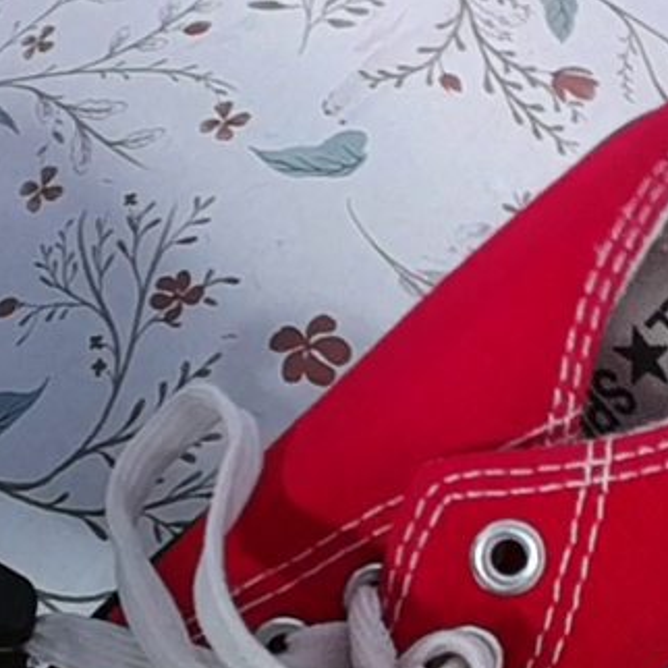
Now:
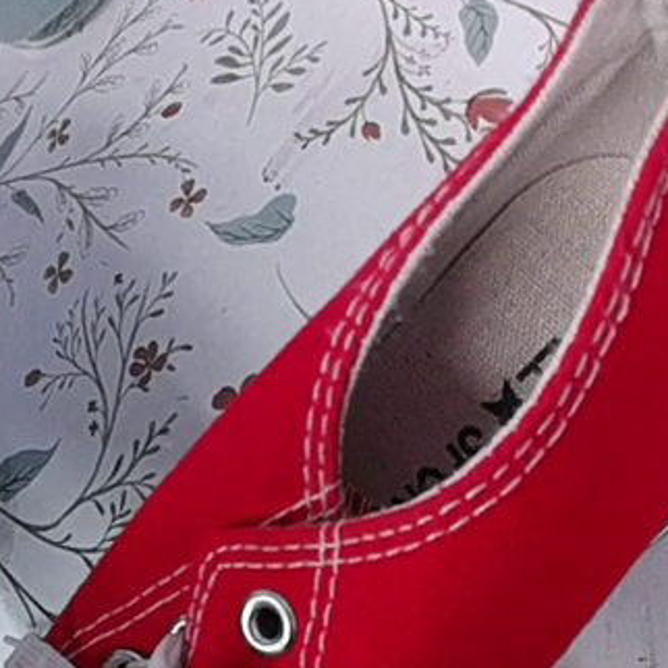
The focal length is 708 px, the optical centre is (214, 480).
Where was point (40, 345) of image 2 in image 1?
[16, 270]
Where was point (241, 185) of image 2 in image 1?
[296, 114]
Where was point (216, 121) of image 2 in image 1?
[258, 46]
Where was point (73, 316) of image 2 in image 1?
[65, 238]
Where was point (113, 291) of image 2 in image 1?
[123, 212]
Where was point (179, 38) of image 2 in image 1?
out of view
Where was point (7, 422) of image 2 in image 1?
out of view
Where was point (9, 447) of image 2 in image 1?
out of view
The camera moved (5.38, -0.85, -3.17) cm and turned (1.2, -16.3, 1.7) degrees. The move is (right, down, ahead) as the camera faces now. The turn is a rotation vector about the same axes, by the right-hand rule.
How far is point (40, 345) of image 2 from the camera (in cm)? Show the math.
Match in image 1: (16, 270)
Lens distortion: too large to triangulate
Estimated depth: about 22.0 cm
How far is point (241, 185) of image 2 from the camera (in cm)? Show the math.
Match in image 1: (296, 114)
Lens distortion: too large to triangulate
Estimated depth: about 18.0 cm
